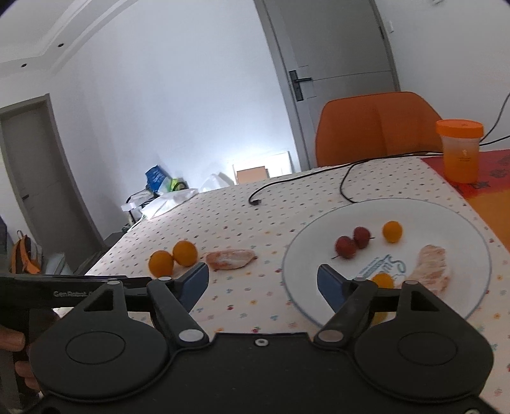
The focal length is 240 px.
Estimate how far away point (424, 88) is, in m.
1.011
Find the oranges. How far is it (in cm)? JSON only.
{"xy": [161, 263], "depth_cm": 30.6}
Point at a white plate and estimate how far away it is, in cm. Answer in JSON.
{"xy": [446, 220], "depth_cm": 20.6}
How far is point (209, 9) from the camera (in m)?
1.319
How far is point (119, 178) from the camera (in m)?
2.129
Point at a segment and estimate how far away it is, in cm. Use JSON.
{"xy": [230, 259], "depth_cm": 29.8}
